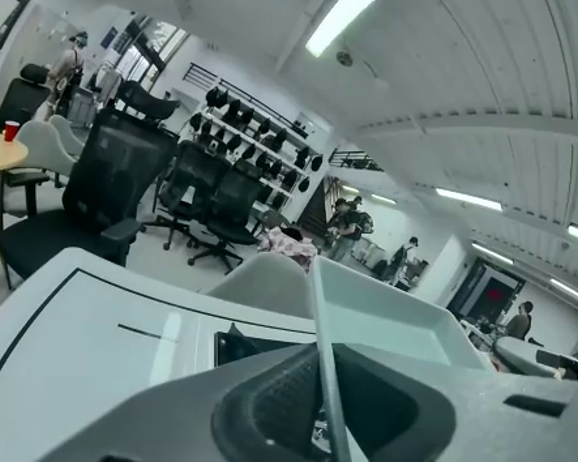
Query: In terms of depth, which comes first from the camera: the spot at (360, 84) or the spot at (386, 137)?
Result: The spot at (360, 84).
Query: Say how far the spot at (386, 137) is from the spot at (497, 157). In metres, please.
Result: 1.9 m.
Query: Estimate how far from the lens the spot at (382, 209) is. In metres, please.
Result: 4.8 m.
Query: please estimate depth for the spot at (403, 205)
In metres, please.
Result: 4.5 m.
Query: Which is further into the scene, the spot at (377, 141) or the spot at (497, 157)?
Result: The spot at (377, 141).
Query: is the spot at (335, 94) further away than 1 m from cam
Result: Yep.
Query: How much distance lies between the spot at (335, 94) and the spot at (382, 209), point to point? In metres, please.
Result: 3.1 m.
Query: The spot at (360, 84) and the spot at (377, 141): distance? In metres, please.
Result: 1.4 m.
